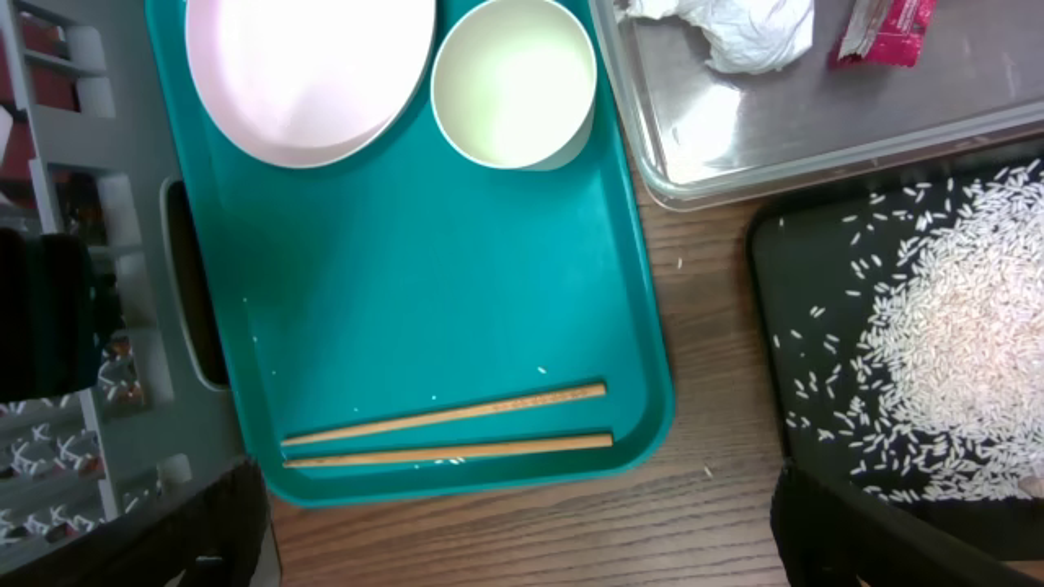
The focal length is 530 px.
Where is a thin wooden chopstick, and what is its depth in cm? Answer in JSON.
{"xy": [584, 392], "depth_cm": 32.3}
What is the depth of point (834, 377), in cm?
28.7
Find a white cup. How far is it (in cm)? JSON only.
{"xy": [516, 67], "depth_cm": 24.0}
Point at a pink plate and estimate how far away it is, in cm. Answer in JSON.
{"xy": [305, 66], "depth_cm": 35.5}
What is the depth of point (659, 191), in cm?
29.6
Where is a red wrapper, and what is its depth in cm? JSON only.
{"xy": [886, 31], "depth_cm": 22.9}
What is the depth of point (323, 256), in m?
0.37
